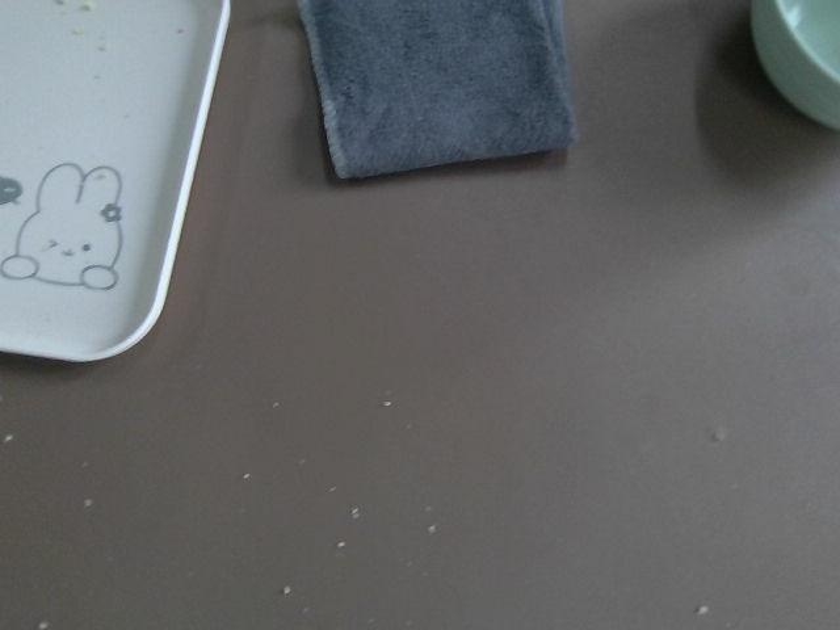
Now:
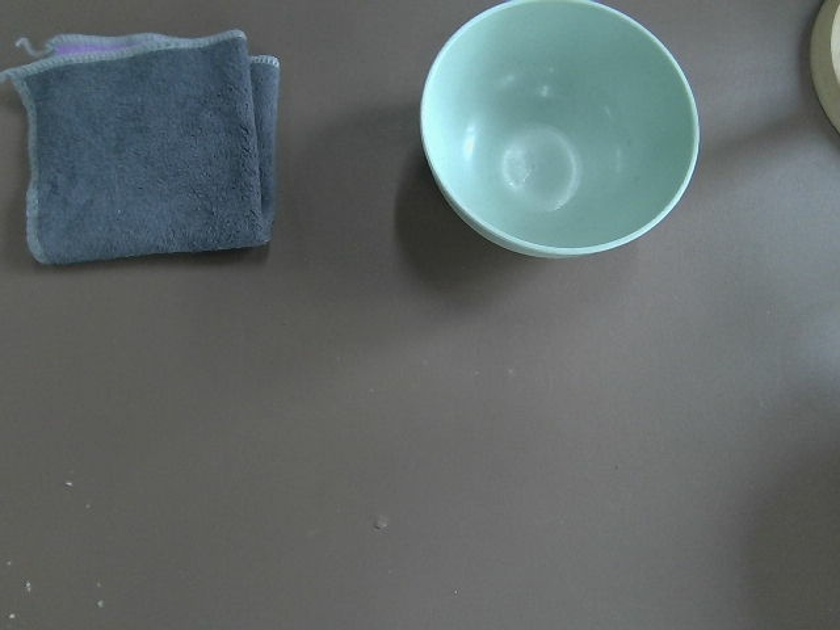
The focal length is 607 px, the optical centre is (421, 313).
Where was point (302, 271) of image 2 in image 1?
[607, 173]
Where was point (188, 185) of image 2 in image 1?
[485, 89]
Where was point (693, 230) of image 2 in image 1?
out of view
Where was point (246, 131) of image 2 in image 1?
[541, 30]
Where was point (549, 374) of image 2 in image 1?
out of view
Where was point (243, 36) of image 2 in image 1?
out of view
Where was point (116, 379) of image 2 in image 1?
[428, 292]
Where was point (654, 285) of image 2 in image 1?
out of view
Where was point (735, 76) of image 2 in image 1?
out of view
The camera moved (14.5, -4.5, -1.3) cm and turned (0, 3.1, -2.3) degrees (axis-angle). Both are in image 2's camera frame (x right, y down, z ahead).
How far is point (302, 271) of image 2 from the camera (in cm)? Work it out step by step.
Match in image 1: (607, 173)
Lens distortion: small
With the camera's turn undone = (607, 173) rotated by (0, -3.1, 2.3) degrees = (577, 182)
Disparity in x = 577 - 302 = 275 px
Pixels from centre = 577 - 421 = 156 px
Depth = (focal length * move right - pixels from centre * move ahead) / disparity = (607 * 14.5 - 156 * (-1.3)) / 275 = (8801.5 - (-202.8)) / 275 = 9004.3 / 275 = 32.7 cm
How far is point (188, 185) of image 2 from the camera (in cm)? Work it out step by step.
Match in image 1: (485, 89)
Lens distortion: small
With the camera's turn undone = (485, 89) rotated by (0, -3.1, 2.3) degrees = (461, 92)
Disparity in x = 461 - 188 = 273 px
Pixels from centre = 461 - 421 = 40 px
Depth = (focal length * move right - pixels from centre * move ahead) / disparity = (607 * 14.5 - 40 * (-1.3)) / 273 = (8801.5 - (-52)) / 273 = 8853.5 / 273 = 32.4 cm
